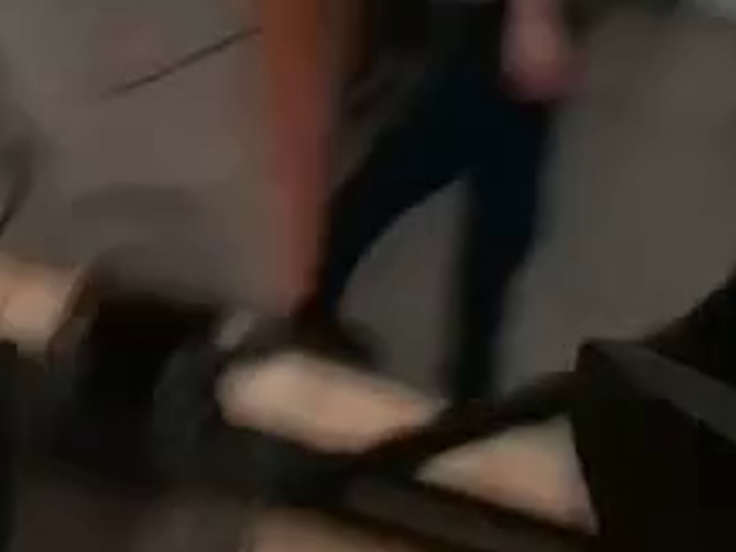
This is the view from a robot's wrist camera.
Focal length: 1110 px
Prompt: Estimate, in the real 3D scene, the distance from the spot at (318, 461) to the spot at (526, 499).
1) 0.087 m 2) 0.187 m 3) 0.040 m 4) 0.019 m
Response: 2)

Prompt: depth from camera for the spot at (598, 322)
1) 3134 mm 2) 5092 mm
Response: 1)

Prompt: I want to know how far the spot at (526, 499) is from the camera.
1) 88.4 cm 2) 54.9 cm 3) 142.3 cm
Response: 1)

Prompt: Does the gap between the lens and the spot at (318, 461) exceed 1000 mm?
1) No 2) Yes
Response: 1)

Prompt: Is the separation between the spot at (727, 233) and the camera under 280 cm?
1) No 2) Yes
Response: 1)

